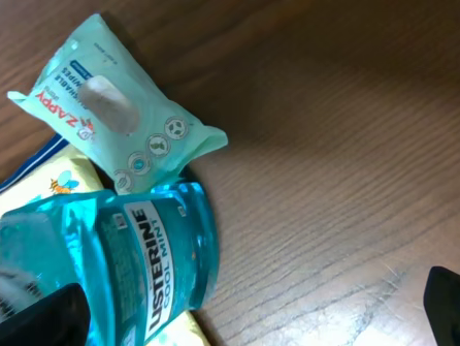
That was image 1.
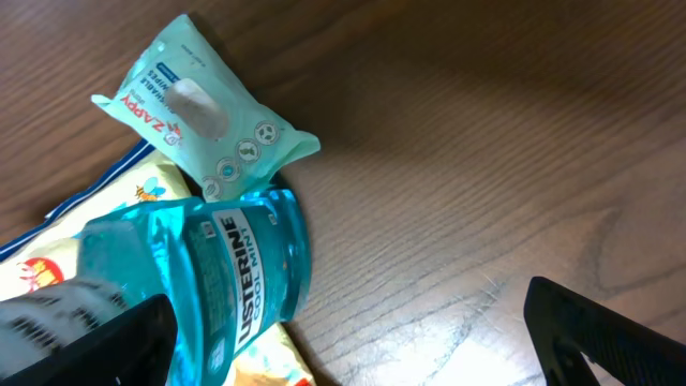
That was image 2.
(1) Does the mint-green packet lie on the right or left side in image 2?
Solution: left
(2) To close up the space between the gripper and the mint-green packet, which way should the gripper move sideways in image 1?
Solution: left
